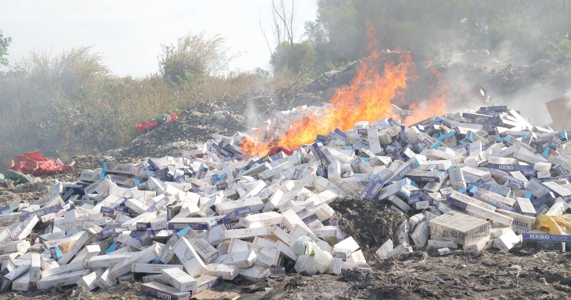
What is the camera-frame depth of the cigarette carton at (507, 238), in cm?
480.1
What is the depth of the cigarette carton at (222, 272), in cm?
430.5
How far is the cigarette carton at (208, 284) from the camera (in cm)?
414.1
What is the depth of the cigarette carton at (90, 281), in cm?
443.4
